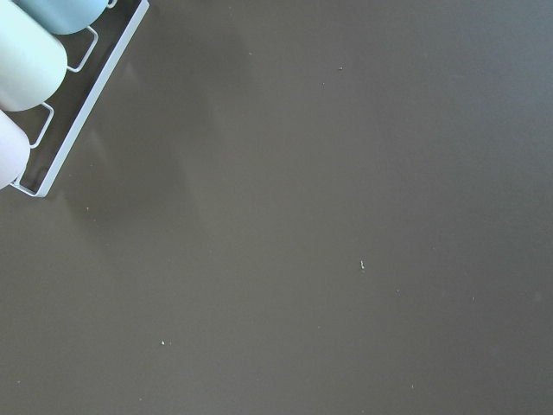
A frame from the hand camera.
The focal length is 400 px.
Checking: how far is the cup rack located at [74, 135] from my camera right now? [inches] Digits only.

15.8

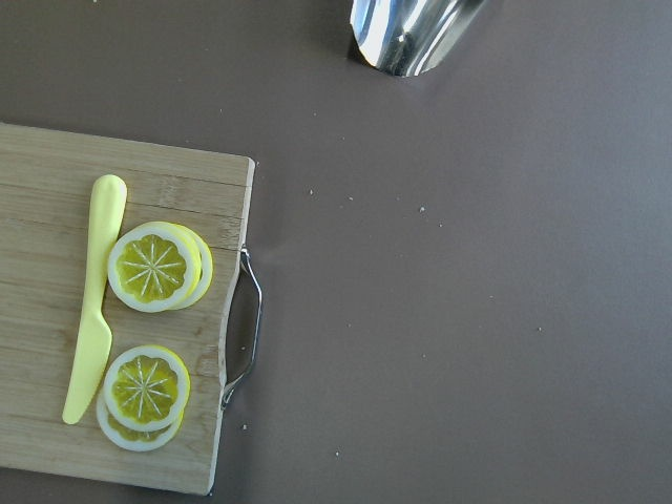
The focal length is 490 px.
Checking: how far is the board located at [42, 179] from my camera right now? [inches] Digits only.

13.1

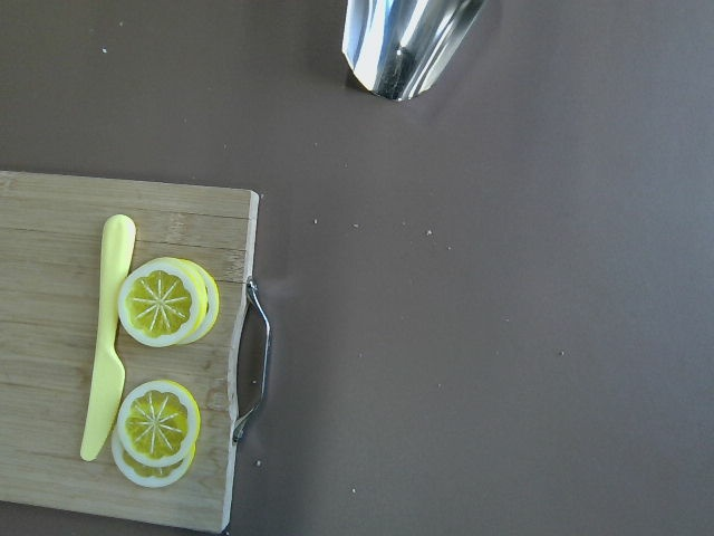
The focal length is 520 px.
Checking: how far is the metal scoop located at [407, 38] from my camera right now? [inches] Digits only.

13.5

